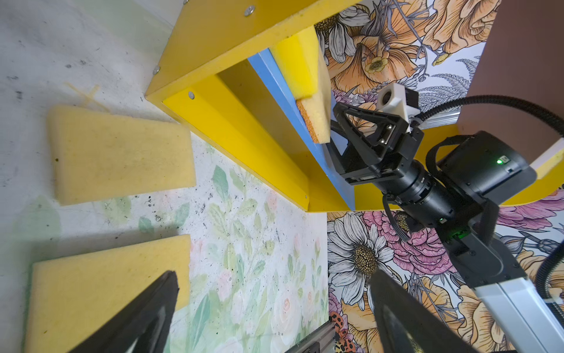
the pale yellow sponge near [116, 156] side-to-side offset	0.14 m to the left
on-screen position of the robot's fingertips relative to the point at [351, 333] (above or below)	above
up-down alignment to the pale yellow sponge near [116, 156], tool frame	0.02 m up
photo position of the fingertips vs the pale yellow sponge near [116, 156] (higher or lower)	lower
